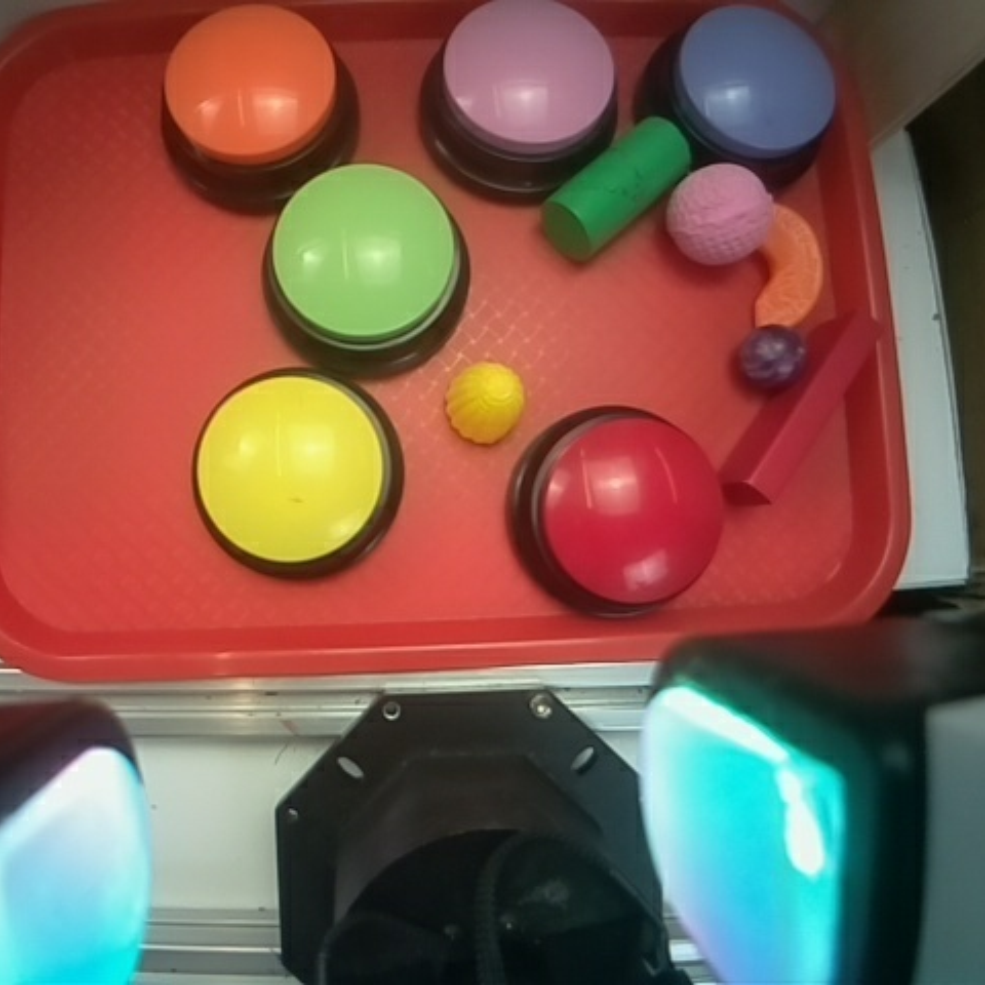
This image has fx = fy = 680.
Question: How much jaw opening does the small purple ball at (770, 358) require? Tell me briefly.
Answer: Looks like 2.6 centimeters.

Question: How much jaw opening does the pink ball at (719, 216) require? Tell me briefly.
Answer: Looks like 4.0 centimeters.

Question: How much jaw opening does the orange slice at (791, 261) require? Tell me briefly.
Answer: Looks like 2.4 centimeters.

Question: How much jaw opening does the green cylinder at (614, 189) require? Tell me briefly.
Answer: Looks like 2.9 centimeters.

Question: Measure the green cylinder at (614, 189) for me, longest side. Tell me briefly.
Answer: Probably 6.8 centimeters.

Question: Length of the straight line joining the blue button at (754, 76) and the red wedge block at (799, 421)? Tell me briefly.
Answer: They're about 14.4 centimeters apart.

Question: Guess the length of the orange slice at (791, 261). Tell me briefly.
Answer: Roughly 4.9 centimeters.

